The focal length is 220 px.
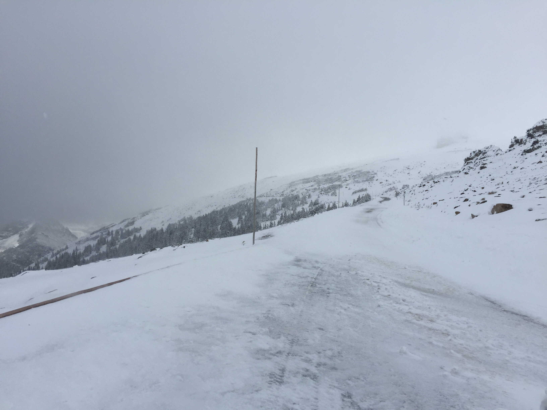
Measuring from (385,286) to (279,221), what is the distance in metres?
69.3

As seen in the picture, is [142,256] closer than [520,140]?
Yes

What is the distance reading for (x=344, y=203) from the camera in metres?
69.8

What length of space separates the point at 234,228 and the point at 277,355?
2920 inches

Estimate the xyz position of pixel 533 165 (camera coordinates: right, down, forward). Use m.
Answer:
(22.24, -3.38, 18.84)

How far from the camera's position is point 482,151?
3728cm

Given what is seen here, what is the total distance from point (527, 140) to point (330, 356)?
40.2m

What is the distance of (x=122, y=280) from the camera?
7184mm

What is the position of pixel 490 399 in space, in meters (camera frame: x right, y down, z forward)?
(2.63, 2.37, 2.67)

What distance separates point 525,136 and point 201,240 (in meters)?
67.9

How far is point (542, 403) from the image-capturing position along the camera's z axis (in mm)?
2451

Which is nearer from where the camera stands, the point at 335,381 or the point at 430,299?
the point at 335,381

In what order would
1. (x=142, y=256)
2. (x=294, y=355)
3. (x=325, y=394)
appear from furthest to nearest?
(x=142, y=256)
(x=294, y=355)
(x=325, y=394)

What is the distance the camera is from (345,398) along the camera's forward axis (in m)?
2.60

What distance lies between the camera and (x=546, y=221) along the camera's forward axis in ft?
31.1

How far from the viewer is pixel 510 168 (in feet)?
70.6

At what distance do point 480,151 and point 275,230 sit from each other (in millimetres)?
40495

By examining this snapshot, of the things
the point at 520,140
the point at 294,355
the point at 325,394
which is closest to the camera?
the point at 325,394

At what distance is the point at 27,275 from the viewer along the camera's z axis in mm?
23422

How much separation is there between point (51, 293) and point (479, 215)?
27.2 metres

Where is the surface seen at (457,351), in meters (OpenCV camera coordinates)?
(3.06, 2.43, 3.66)

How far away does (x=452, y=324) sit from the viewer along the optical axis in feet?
14.9
